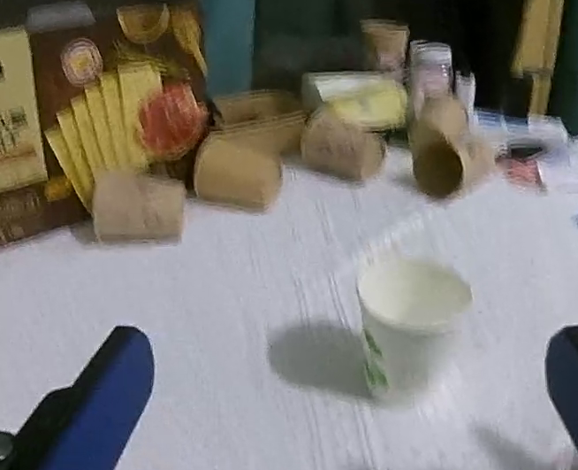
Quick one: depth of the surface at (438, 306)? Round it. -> 35 cm.
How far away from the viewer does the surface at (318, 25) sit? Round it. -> 149 cm.
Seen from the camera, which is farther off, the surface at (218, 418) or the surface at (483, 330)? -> The surface at (483, 330).
